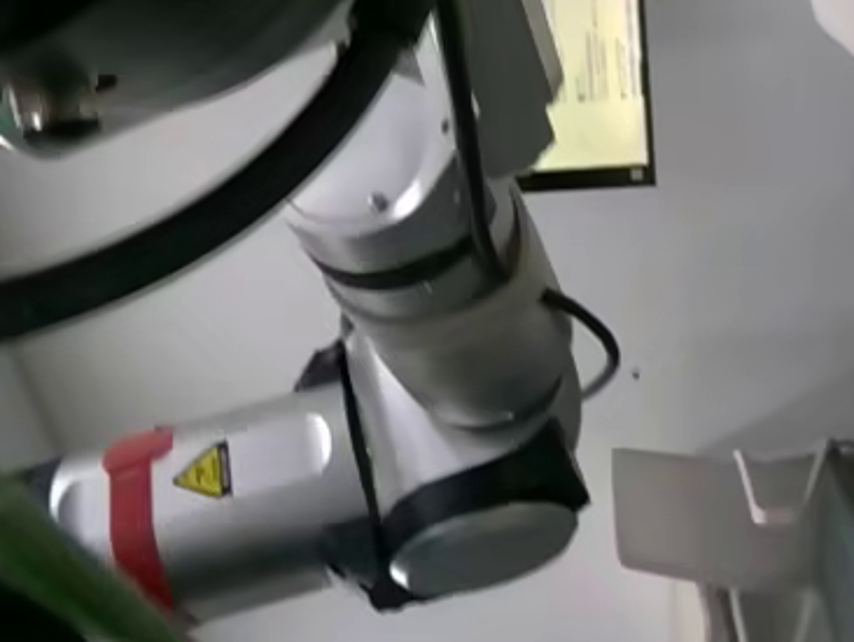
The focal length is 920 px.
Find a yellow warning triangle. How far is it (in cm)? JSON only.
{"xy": [199, 470], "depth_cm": 40.4}
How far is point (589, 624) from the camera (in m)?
3.351
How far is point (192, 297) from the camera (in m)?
2.828
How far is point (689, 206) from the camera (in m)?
2.481
